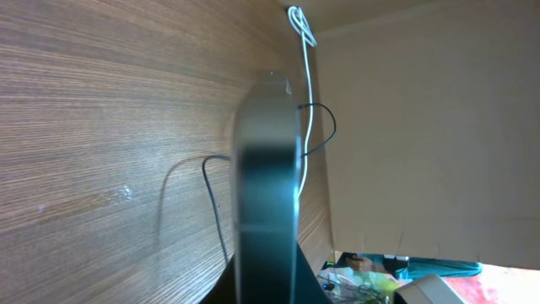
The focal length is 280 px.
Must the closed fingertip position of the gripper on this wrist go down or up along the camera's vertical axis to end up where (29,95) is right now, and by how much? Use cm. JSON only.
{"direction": "up", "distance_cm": 8.4}

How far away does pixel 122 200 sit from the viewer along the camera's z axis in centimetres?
30.8

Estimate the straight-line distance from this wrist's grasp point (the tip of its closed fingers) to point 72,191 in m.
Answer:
0.255

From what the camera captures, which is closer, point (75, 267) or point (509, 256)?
point (75, 267)

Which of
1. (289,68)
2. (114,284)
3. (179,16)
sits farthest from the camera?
(289,68)

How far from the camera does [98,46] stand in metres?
0.296

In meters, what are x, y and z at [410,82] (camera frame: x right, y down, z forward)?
(0.426, -0.215, 0.832)

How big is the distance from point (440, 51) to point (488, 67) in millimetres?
130

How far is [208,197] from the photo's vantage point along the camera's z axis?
0.432 metres

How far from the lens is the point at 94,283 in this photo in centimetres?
27.5

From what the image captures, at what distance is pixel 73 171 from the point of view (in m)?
0.266

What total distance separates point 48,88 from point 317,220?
29.44 inches

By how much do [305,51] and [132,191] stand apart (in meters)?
0.691

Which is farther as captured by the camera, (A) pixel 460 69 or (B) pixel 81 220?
(A) pixel 460 69

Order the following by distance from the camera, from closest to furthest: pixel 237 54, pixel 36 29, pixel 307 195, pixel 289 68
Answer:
pixel 36 29
pixel 237 54
pixel 289 68
pixel 307 195

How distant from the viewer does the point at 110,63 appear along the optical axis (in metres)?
0.307

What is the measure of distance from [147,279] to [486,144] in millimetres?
889

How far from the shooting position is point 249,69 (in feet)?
1.850

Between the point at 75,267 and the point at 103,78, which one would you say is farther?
the point at 103,78

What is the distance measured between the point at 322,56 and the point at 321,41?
0.049m

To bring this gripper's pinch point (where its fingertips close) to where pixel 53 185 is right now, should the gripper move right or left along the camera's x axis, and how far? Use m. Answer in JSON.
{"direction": "left", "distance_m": 0.200}

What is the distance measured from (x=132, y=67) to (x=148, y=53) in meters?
0.035

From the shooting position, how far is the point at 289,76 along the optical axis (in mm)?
743

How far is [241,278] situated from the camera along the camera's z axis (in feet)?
0.208

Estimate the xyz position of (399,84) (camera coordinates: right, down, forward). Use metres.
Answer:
(0.399, -0.213, 0.845)

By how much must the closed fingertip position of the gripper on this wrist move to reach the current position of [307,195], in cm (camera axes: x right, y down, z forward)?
(10.7, 9.0, 70.1)

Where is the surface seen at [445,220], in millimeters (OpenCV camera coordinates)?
(530, 206, 825)
